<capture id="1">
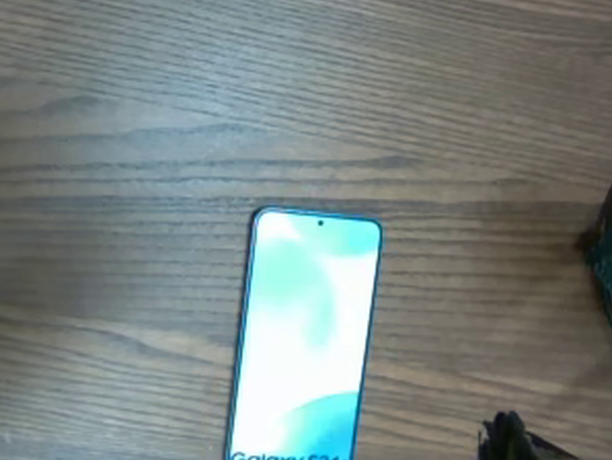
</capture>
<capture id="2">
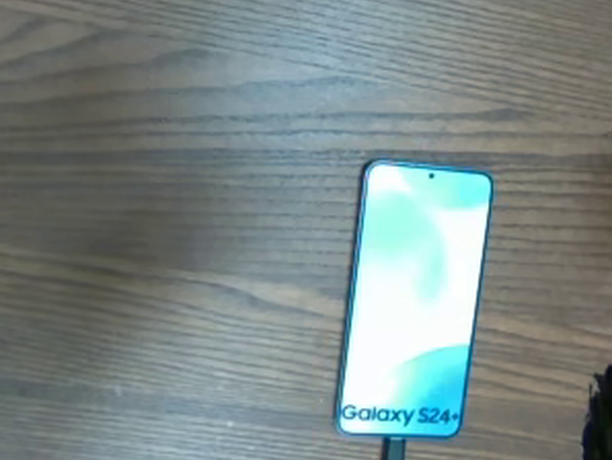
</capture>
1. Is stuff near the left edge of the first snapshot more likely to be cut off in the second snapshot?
no
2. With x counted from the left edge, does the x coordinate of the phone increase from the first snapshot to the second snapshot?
yes
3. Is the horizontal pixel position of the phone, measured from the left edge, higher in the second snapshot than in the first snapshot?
yes
